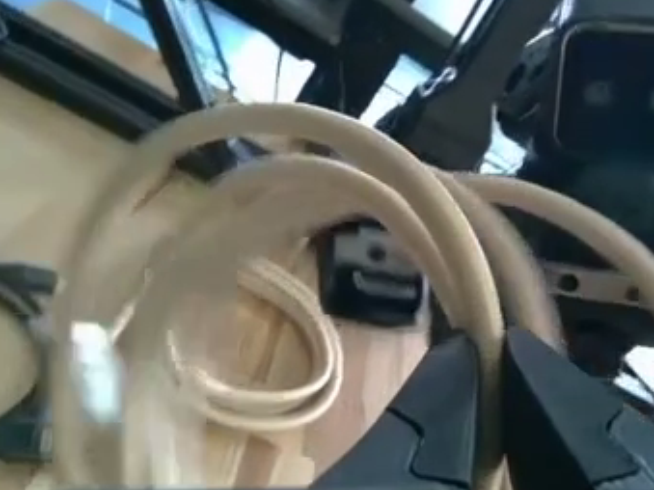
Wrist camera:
1. The beige coil located at 382,205 further away than pixel 240,479?
no
2. How far does pixel 172,33 lie from the point of view of this shot?
49.4 cm
3. Check if pixel 620,170 is closer to camera than pixel 533,357.
no
4. How far does pixel 359,155 sit from the beige coil located at 382,205?
1.1 cm
5. Which one is closer up, pixel 359,155 or pixel 20,398?
pixel 359,155
6. What's the z-distance of pixel 238,54 from the camera?
81.6 cm
